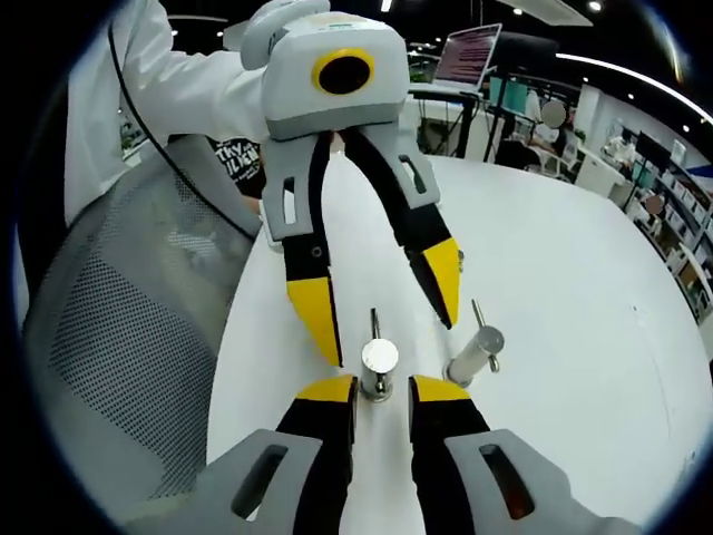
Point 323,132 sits 11.4 centimetres from the camera.
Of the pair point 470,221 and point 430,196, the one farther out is point 470,221.
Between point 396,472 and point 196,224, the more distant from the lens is point 196,224.
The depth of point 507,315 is 20.9 centimetres.
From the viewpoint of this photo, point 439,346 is 18.8 centimetres away.
